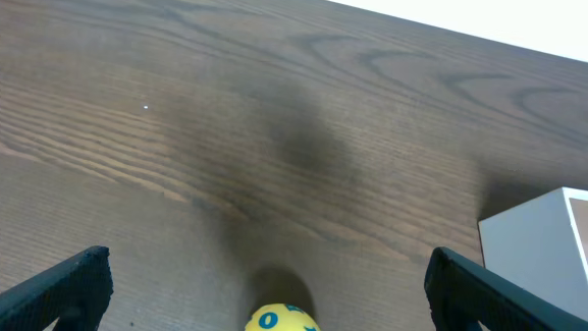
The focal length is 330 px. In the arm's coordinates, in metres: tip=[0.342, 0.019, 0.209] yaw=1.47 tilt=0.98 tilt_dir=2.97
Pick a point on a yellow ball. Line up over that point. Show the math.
Yellow ball: pixel (285, 316)
Where the gripper would land: (238, 312)
Offset right in the image ≈ 0.034 m
Offset up in the image ≈ -0.006 m
Image right, in the arm's axes = (cos(yaw), sin(yaw)) = (cos(1.47), sin(1.47)) = (0.101, 0.995)
Image up, in the arm's axes = (-sin(yaw), cos(yaw)) = (-0.995, 0.101)
Move = offset right · image right + offset up · image up = 0.034 · (0.101, 0.995) + (-0.006) · (-0.995, 0.101) = (0.009, 0.033) m
Goal = tip + move = (0.342, 0.019) + (0.009, 0.033) = (0.351, 0.052) m
Distance to move = √(0.009² + 0.033²) = 0.034 m
Lined up already (within 0.02 m)? 0.034 ≥ 0.02, so no
